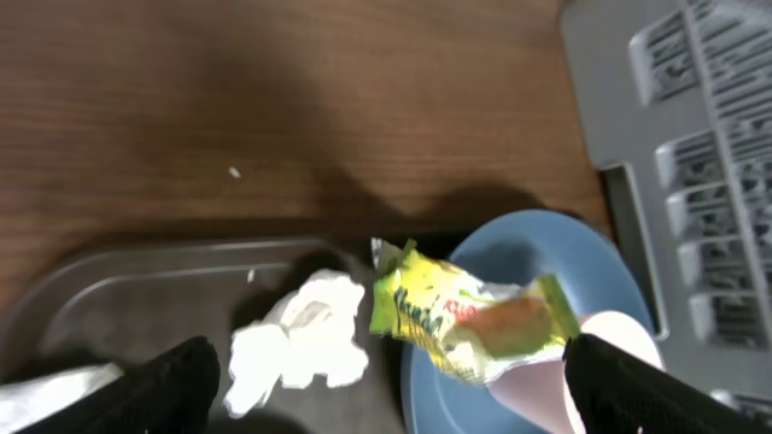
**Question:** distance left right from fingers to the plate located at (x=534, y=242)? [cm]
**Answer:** Right by 10.7cm.

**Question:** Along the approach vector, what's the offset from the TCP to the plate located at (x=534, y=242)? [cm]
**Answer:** 17.7cm.

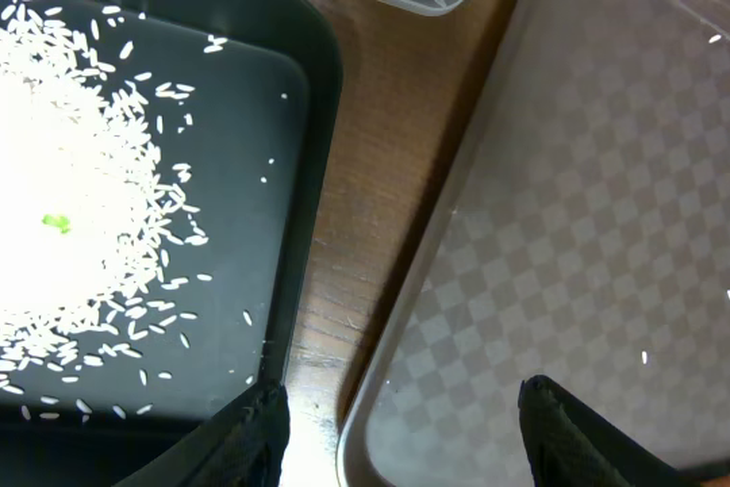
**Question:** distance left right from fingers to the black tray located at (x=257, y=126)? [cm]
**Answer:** Left by 5.7cm.

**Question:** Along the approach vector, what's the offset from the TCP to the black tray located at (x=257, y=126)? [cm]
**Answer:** 10.9cm.

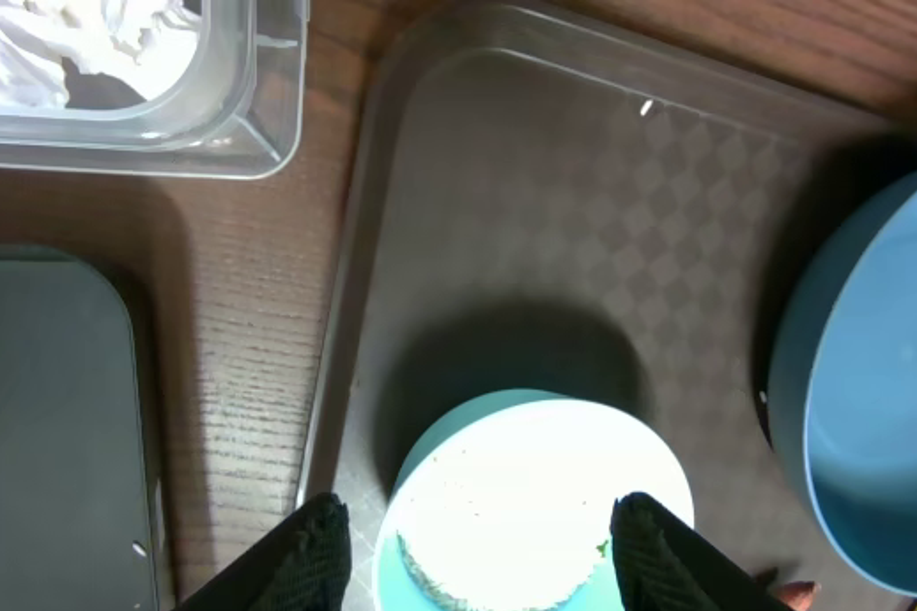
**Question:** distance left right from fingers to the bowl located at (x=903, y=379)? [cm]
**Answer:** Right by 21.6cm.

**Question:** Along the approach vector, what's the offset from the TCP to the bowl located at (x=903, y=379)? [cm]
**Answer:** 17.5cm.

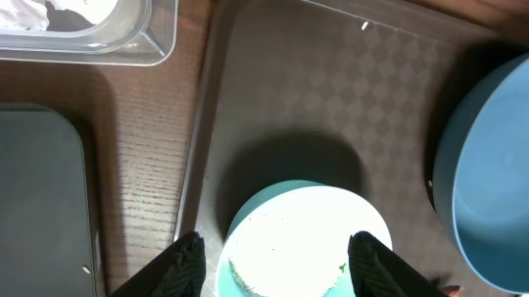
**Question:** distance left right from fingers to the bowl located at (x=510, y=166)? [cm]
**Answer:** Right by 21.7cm.

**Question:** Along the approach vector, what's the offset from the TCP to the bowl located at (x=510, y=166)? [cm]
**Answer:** 17.7cm.

